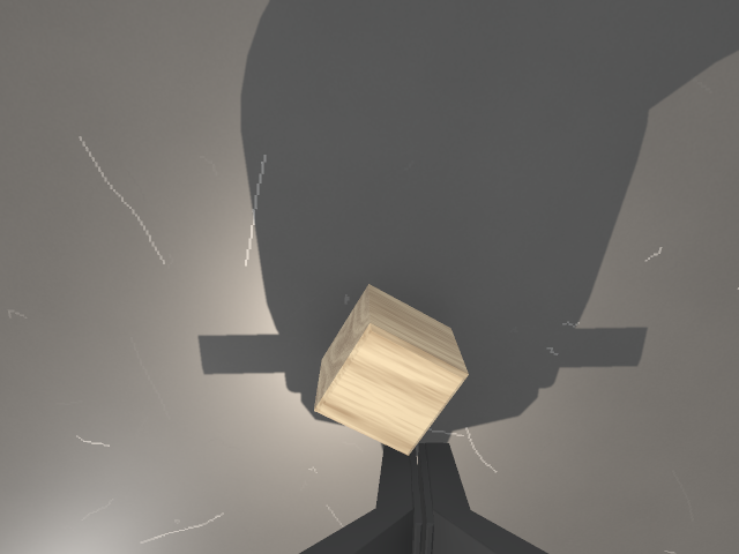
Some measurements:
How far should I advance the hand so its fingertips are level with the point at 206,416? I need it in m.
0.011 metres.

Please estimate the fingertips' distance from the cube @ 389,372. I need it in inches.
1.7 inches.

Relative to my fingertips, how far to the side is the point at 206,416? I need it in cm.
Left: 6.0 centimetres.

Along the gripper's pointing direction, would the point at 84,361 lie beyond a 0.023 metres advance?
No.

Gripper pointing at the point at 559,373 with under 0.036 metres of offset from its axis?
No.

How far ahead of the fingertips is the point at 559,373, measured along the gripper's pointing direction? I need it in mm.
15 millimetres.

